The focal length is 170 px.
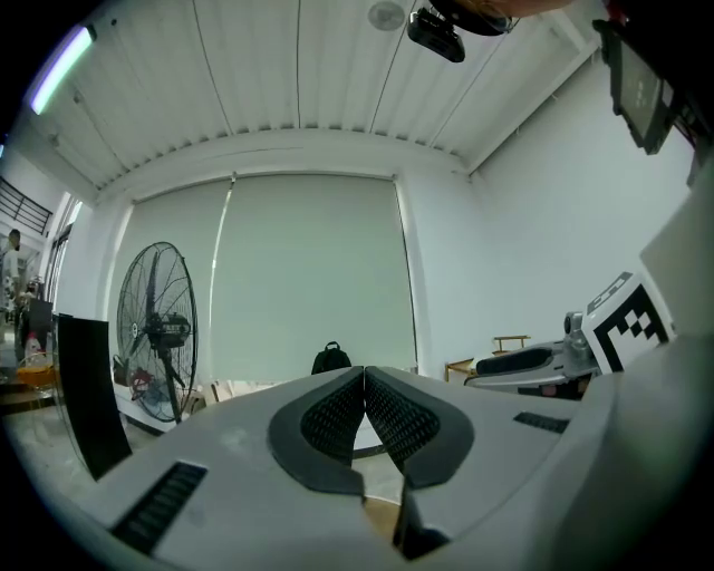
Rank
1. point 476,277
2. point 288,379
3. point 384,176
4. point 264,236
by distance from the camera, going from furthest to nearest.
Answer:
point 384,176 > point 476,277 > point 264,236 > point 288,379

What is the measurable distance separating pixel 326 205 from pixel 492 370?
1.537 metres

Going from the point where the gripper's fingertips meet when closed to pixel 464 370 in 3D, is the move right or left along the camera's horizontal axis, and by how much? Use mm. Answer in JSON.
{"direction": "right", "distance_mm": 640}

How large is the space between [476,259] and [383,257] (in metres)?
0.906

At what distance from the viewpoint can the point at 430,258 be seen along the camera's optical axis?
50.25 inches

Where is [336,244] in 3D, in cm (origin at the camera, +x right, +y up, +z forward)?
(-18.7, 33.3, 133.2)

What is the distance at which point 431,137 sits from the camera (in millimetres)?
1352

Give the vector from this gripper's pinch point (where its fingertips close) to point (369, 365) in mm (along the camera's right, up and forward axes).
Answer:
(70, -547, 1089)

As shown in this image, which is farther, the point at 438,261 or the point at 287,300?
the point at 438,261

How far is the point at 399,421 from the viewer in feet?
0.235

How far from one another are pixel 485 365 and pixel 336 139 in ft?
5.968

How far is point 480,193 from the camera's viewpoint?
1.573 metres

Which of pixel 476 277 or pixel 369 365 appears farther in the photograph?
pixel 476 277

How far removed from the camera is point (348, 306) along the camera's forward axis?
4.114 feet

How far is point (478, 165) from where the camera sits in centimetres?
145.4

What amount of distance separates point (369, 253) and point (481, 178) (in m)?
1.677

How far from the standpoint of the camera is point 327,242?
1321 mm

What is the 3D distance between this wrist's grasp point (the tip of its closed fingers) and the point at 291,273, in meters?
1.228

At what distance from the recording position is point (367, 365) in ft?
3.918

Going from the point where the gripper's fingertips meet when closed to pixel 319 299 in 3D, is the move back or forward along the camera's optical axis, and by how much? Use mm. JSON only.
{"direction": "forward", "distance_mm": 1110}

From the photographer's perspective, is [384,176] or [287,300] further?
[384,176]

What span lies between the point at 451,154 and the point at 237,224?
2368 millimetres

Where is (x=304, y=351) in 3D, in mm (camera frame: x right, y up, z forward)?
(-395, -471, 1122)

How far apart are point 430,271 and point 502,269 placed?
0.921 m

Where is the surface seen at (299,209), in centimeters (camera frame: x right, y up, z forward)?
(-51.5, 66.2, 133.0)

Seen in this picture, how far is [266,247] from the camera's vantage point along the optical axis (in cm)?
121.2

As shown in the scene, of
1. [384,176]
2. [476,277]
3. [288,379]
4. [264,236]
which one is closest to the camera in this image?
[288,379]
